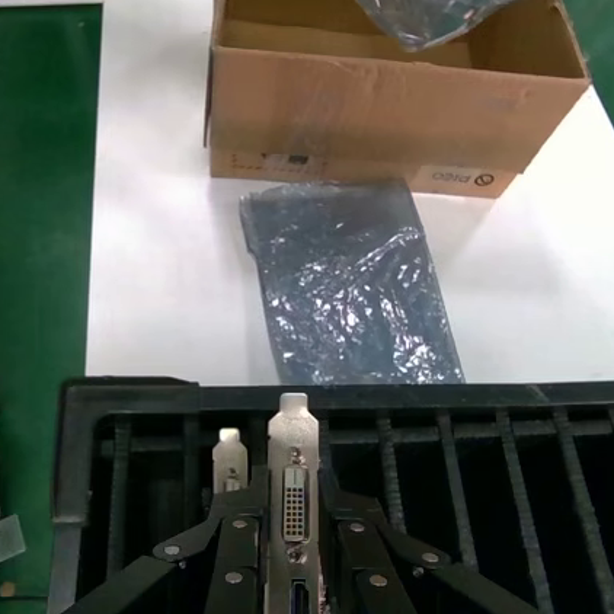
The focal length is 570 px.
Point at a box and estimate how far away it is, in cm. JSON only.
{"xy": [315, 96], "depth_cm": 47.5}
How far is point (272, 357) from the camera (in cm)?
49.4
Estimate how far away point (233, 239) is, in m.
0.550
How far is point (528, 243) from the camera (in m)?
0.585
